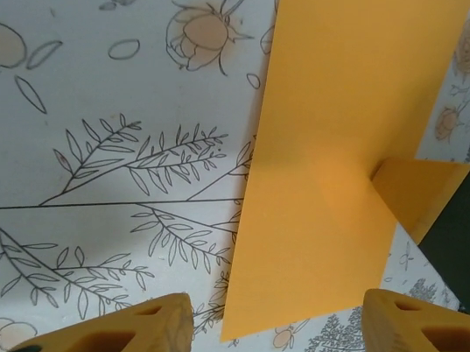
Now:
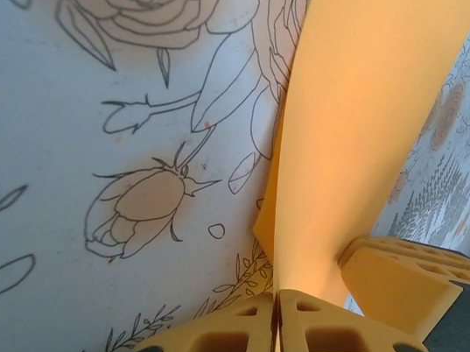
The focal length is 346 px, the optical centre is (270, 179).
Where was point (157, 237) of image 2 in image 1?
[210, 65]
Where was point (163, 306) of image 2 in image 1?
[214, 127]
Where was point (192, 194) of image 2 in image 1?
[233, 41]
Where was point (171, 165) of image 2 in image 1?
[218, 12]
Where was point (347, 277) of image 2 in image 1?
[384, 181]
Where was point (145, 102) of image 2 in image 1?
out of view
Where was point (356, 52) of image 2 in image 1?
out of view
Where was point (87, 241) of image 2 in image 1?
[167, 46]
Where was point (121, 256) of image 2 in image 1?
[186, 67]
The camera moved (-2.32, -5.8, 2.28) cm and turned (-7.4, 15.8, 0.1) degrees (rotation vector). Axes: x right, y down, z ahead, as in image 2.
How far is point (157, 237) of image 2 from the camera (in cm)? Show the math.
Same point in image 1: (210, 65)
Lens distortion: small
With the camera's turn undone = (210, 65) rotated by (7.4, -15.8, -0.1) degrees = (97, -1)
Parallax in y = -1 - 237 = -238 px
Pixels from centre = -1 - 179 = -180 px
Depth = (focal length × move down - pixels from centre × move ahead) / parallax = (346 × (-5.8) - (-180) × 2.28) / (-238) = (-2006.8 - (-410.4)) / (-238) = -1596.4 / (-238) = 6.7 cm
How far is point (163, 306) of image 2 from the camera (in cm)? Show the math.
Same point in image 1: (214, 127)
Lens distortion: small
With the camera's turn undone = (214, 127) rotated by (7.4, -15.8, -0.1) degrees = (105, 73)
Parallax in y = 73 - 306 = -233 px
Pixels from centre = 73 - 179 = -106 px
Depth = (focal length × move down - pixels from centre × move ahead) / parallax = (346 × (-5.8) - (-106) × 2.28) / (-233) = (-2006.8 - (-241.68)) / (-233) = -1765.12 / (-233) = 7.6 cm
